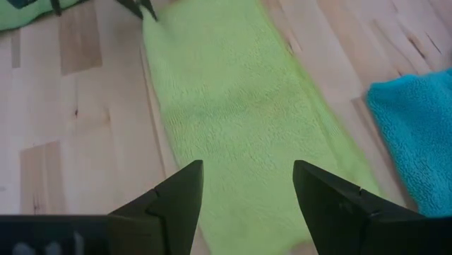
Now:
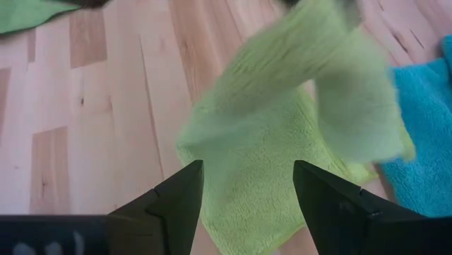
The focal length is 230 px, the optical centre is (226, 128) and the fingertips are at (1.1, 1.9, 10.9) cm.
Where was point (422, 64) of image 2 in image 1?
[441, 70]
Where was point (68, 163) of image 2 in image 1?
[63, 181]
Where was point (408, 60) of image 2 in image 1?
[426, 66]
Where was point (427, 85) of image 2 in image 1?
[449, 93]
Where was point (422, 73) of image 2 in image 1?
[443, 81]
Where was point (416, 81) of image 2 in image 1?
[439, 90]
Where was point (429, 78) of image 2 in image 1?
[450, 87]
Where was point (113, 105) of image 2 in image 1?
[111, 116]
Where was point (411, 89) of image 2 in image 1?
[434, 100]
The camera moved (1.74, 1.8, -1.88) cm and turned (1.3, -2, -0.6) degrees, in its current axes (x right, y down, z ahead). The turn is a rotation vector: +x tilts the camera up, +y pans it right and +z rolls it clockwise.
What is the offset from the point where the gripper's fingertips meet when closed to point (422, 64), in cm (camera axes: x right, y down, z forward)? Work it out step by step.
Match in image 1: (441, 70)
Lens distortion: small
Without the rotation = (441, 70) rotated by (-1.3, 2, 0.6) degrees = (456, 76)
Parallax in x = 456 − 422 = 34 px
Pixels from centre = 456 − 226 = 230 px
Depth = (focal length × move right − pixels from centre × move ahead) / parallax = (230 × 1.74 − 230 × (-1.88)) / 34 = (400.2 − (-432.4)) / 34 = 832.6 / 34 = 24.5 cm
Right of the camera ≈ 21.1 cm
Down from the camera ≈ -7.0 cm
Offset = (right, down, depth) − fingertips = (21.1, -7.0, 24.5) − (1.1, 1.9, 10.9) = (20.0, -8.9, 13.6) cm
Between the fingers? no
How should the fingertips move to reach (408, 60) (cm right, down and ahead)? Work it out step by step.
Match in image 1: (426, 66)
Lens distortion: small
Without the rotation = (426, 66) rotated by (-1.3, 2, 0.6) degrees = (440, 72)
Parallax in x = 440 − 408 = 32 px
Pixels from centre = 440 − 226 = 214 px
Depth = (focal length × move right − pixels from centre × move ahead) / parallax = (230 × 1.74 − 214 × (-1.88)) / 32 = (400.2 − (-402.32)) / 32 = 802.52 / 32 = 25.1 cm
Right of the camera ≈ 20.1 cm
Down from the camera ≈ -7.5 cm
Offset = (right, down, depth) − fingertips = (20.1, -7.5, 25.1) − (1.1, 1.9, 10.9) = (19.0, -9.4, 14.2) cm
Between the fingers? no
